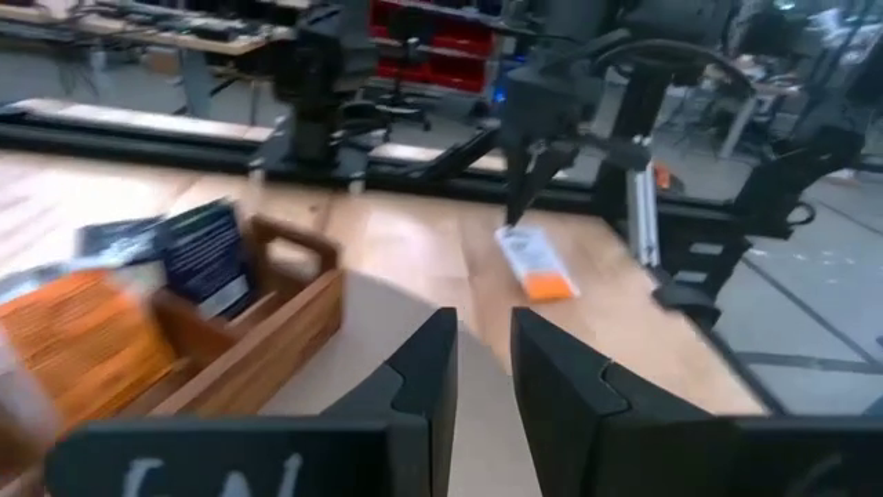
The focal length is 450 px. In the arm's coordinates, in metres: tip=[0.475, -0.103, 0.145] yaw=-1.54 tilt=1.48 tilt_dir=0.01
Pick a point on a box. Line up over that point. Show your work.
Box: pixel (207, 332)
Going straight down, the gripper lands: below the picture
Gap right in the picture ≈ -0.119 m
Gap up in the picture ≈ 0.101 m
Picture right, in the arm's axes = (cos(yaw), sin(yaw)) = (cos(-1.54), sin(-1.54)) = (0.031, -1.000)
Picture up, in the arm's axes = (-sin(yaw), cos(yaw)) = (1.000, 0.031)
Move = gap right × picture right + gap up × picture up = -0.119 × (0.031, -1.000) + 0.101 × (1.000, 0.031) = (0.097, 0.122) m
New position = tip + move = (0.475, -0.103) + (0.097, 0.122) = (0.572, 0.019) m
Length of the move = √(0.097² + 0.122²) = 0.156 m
Lined up before the move (within 0.02 m)? 0.156 ≥ 0.02, so no
